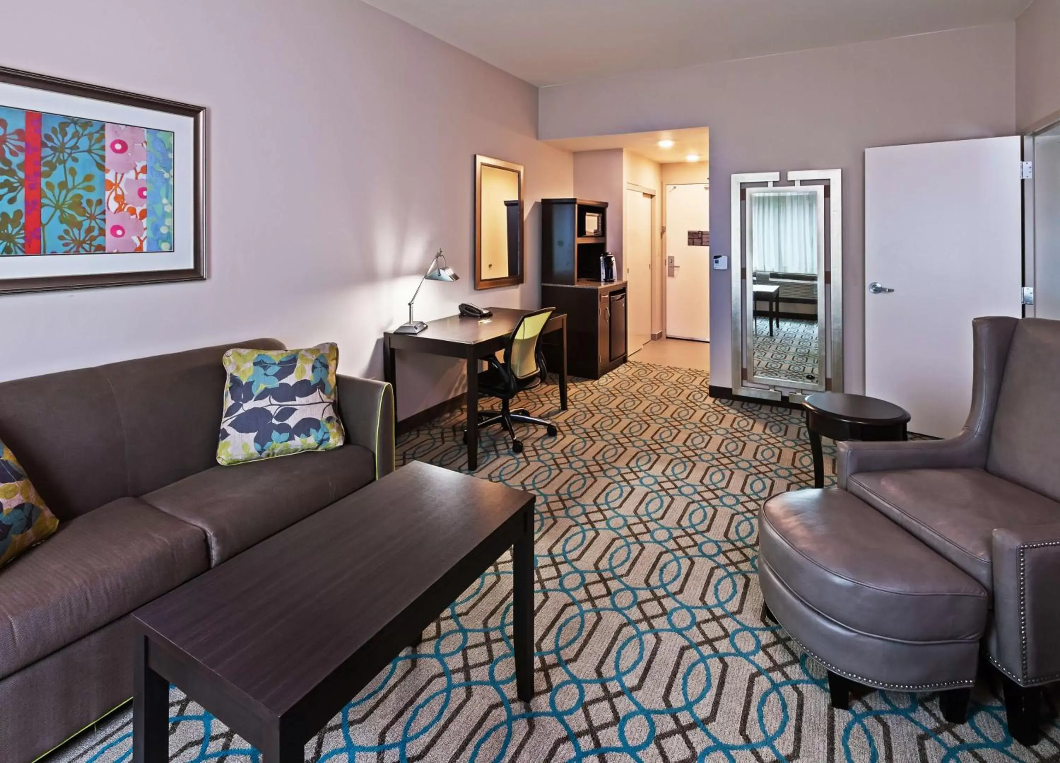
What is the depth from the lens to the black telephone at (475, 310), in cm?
446.1
